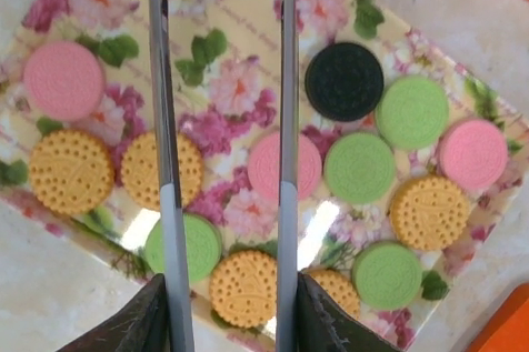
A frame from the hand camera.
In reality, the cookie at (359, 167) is 43 mm wide.
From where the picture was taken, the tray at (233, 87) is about 284 mm away.
